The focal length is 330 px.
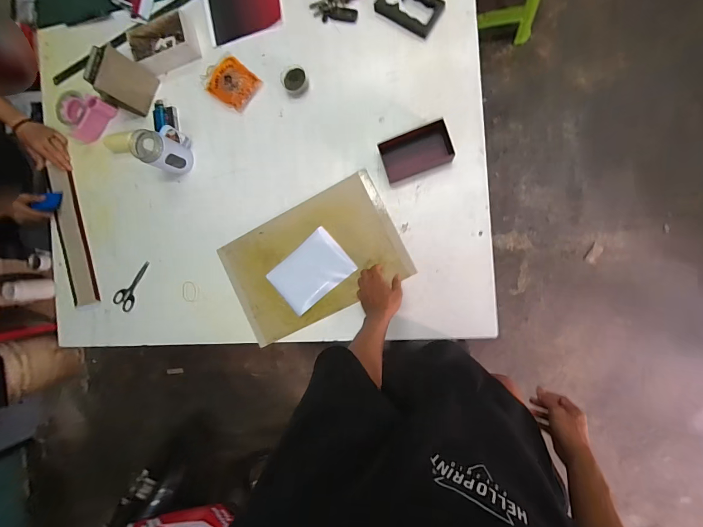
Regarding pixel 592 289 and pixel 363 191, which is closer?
pixel 363 191

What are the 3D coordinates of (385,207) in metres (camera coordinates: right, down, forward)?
(0.083, -0.136, 0.790)

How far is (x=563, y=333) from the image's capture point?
135.7 centimetres

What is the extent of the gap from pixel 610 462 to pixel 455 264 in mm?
1298

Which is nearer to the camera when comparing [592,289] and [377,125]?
[377,125]

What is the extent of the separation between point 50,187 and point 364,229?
919mm

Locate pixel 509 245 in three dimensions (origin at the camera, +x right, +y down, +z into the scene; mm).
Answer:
(677, -79, 1396)

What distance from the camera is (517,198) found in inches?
54.37

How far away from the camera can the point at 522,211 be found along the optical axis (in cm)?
137.7

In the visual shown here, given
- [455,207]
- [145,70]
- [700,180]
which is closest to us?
[455,207]

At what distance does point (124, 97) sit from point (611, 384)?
1.938 meters

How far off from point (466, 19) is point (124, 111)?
0.904 metres

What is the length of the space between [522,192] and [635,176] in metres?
0.435

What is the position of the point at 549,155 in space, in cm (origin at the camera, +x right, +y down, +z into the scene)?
(83.6, -45.5, 137.7)

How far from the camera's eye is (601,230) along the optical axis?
1.339 metres

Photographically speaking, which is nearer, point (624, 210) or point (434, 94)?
point (434, 94)

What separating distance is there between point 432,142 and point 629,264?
1131mm

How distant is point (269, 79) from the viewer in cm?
83.8

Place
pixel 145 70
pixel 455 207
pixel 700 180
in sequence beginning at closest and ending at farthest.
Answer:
1. pixel 455 207
2. pixel 145 70
3. pixel 700 180

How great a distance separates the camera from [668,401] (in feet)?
4.295

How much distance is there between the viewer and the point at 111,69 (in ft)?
2.500

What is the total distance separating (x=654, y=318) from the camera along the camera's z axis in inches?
50.60

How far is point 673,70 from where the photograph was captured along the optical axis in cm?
134.0
